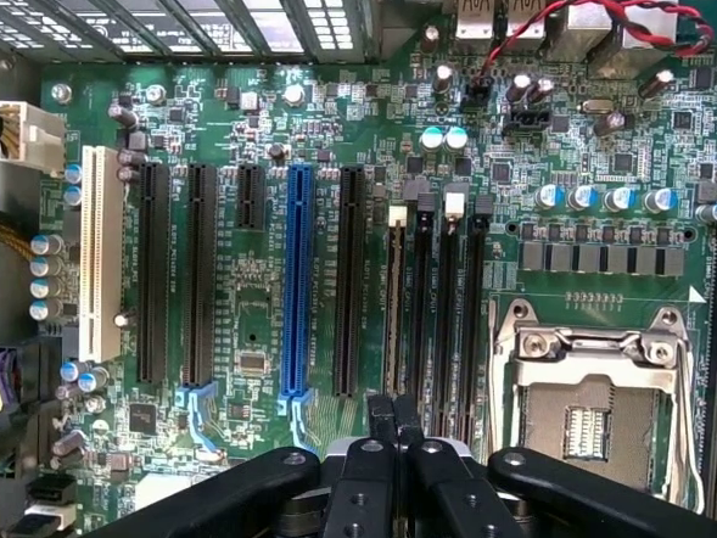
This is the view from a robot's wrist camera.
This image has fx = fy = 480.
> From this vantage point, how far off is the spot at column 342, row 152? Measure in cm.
19.4
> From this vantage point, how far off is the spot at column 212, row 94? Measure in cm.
19.7
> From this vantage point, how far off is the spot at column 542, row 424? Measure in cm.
18.7
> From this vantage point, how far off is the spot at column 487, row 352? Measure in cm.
18.7
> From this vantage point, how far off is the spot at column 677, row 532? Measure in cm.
7.7
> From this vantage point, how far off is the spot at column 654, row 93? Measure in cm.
17.9
